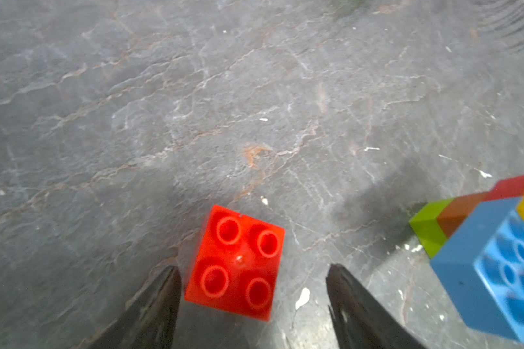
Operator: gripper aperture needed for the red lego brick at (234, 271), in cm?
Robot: 3.0
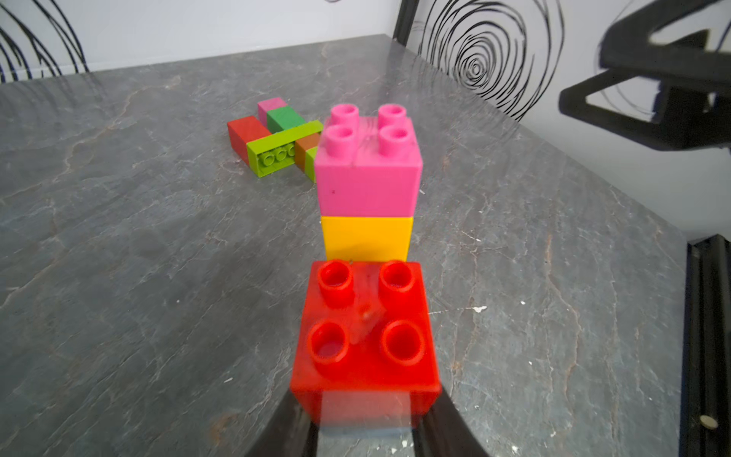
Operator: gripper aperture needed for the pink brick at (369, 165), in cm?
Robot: 3.0
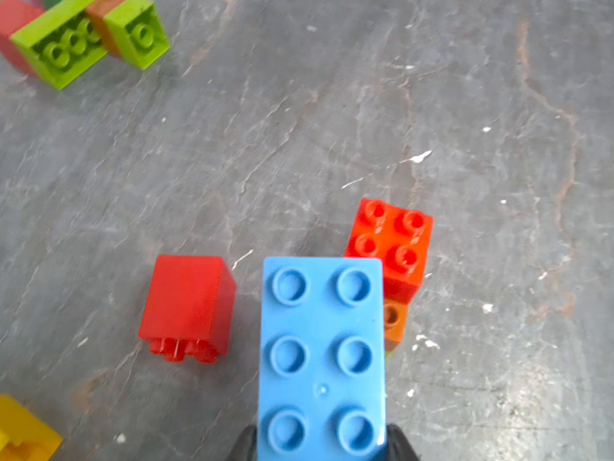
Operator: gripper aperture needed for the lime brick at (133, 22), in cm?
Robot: 3.6
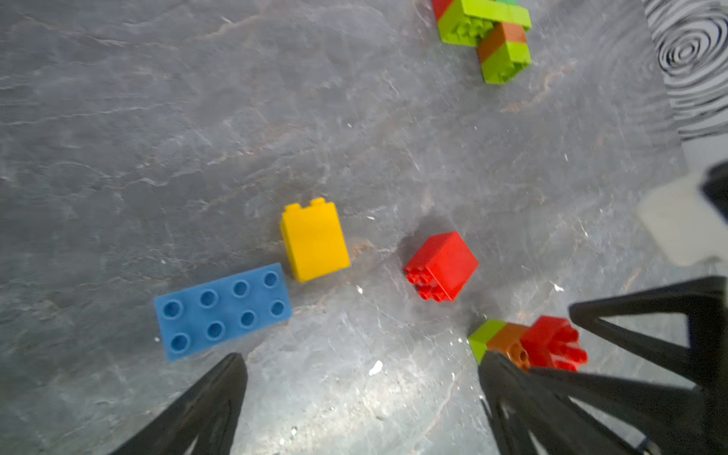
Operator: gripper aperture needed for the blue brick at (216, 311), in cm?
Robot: 3.1
